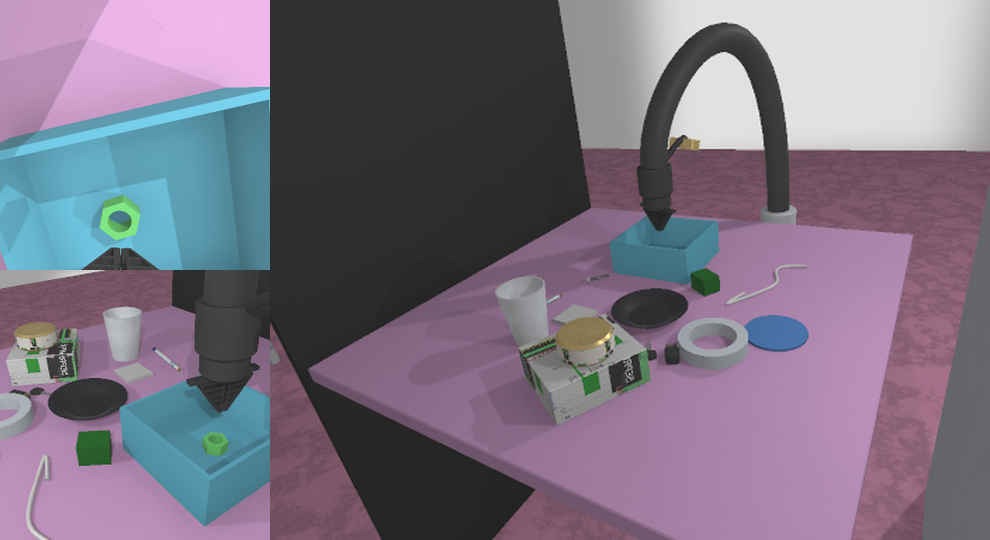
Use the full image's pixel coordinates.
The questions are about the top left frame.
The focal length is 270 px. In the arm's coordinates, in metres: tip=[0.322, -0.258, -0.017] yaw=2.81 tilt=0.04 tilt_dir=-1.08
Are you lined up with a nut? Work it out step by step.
Nut: pixel (123, 226)
Spot straight below the gripper: (120, 208)
Gap right in the picture ≈ 0.004 m
Gap up in the picture ≈ -0.014 m
Picture right, in the arm's axes = (cos(yaw), sin(yaw)) = (cos(2.81), sin(2.81)) = (-0.946, 0.326)
Picture up, in the arm's axes = (-sin(yaw), cos(yaw)) = (-0.326, -0.946)
Move = gap right × picture right + gap up × picture up = 0.004 × (-0.946, 0.326) + (-0.014) × (-0.326, -0.946) = (0.001, 0.015) m
Goal = tip + move = (0.322, -0.258) + (0.001, 0.015) = (0.323, -0.243) m
Distance to move = √(0.001² + 0.015²) = 0.015 m
Lined up (within 0.02 m)? 0.015 < 0.02, so yes
